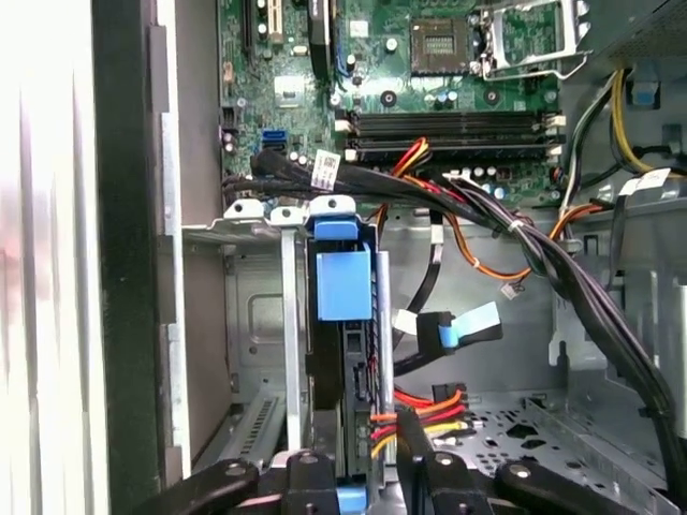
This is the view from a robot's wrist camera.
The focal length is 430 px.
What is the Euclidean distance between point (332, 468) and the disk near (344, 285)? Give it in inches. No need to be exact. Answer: 3 inches
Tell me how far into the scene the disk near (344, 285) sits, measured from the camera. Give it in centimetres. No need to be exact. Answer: 17 centimetres
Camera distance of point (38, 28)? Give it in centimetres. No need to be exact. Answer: 32 centimetres
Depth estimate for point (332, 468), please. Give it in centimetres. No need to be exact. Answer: 11 centimetres
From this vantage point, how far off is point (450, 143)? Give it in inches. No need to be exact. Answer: 12 inches
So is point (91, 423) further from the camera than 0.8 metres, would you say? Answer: No
